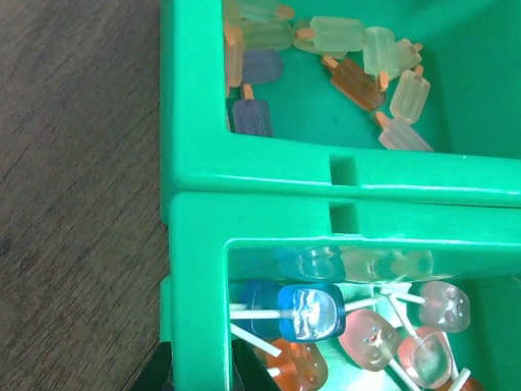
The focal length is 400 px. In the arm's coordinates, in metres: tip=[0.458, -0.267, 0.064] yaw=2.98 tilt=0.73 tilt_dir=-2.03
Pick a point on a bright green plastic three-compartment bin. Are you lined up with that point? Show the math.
Bright green plastic three-compartment bin: pixel (325, 150)
Spot straight below the gripper: (204, 364)
Error right in the image ≈ 0.017 m
Error up in the image ≈ 0.042 m
Image right, in the arm's axes = (cos(yaw), sin(yaw)) = (cos(2.98), sin(2.98)) = (-0.987, 0.161)
Image up, in the arm's axes = (-sin(yaw), cos(yaw)) = (-0.161, -0.987)
Move = error right × image right + error up × image up = 0.017 × (-0.987, 0.161) + 0.042 × (-0.161, -0.987) = (-0.024, -0.039) m
Target = tip + move = (0.458, -0.267) + (-0.024, -0.039) = (0.434, -0.306) m
Distance to move = √((-0.024)² + (-0.039)²) = 0.046 m
Lined up (within 0.02 m)? 0.046 ≥ 0.02, so no
